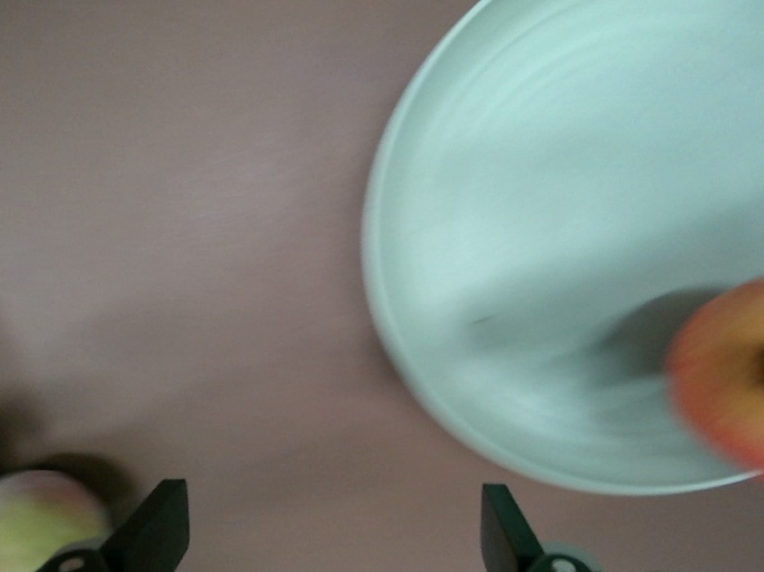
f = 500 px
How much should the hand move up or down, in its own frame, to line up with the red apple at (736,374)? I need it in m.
0.037 metres up
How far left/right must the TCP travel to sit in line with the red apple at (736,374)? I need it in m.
0.135 metres right
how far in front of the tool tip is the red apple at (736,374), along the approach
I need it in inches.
About 0.3 inches
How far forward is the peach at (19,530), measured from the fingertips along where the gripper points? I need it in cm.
About 9.1 centimetres
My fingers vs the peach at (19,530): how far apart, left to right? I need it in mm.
174 millimetres left
